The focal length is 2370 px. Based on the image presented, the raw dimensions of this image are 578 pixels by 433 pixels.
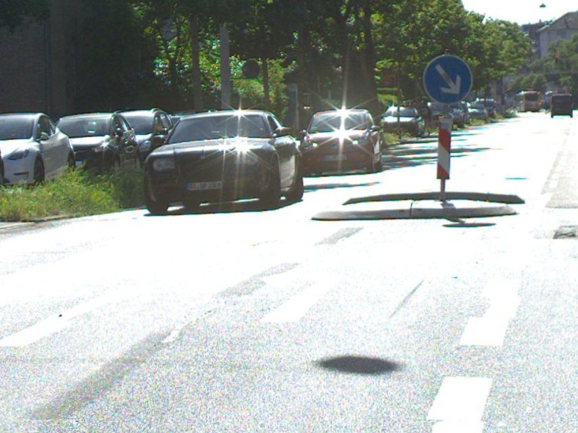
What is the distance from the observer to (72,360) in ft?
44.2

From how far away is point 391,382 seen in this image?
499 inches

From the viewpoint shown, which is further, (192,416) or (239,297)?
(239,297)

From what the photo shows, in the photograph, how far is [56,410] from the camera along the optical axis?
11.5m

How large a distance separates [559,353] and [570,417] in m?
2.41

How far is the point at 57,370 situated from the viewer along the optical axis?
13022 mm

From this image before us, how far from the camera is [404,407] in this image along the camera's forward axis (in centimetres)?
1158

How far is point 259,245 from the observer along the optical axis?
23.7m

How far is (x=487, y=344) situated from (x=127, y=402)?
117 inches

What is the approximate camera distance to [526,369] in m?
13.2

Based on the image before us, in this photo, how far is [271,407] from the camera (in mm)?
11550

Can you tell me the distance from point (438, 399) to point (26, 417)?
6.92ft

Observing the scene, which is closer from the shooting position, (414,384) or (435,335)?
(414,384)

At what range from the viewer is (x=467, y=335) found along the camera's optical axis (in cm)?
1446

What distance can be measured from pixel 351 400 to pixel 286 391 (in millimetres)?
430

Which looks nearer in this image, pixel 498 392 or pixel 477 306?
pixel 498 392

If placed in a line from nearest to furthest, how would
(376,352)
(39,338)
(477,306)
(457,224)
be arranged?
(376,352) → (39,338) → (477,306) → (457,224)

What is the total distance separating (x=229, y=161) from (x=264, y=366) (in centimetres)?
2087

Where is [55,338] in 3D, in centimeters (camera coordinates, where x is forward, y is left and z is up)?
(1484, 146, -76)

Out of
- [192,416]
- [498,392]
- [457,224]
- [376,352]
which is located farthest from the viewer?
[457,224]

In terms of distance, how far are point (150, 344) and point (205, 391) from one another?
7.34 feet

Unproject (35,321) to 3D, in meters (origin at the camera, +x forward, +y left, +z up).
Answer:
(16.02, 1.71, -0.71)

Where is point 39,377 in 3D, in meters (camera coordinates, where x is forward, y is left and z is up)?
(12.77, 1.34, -0.86)
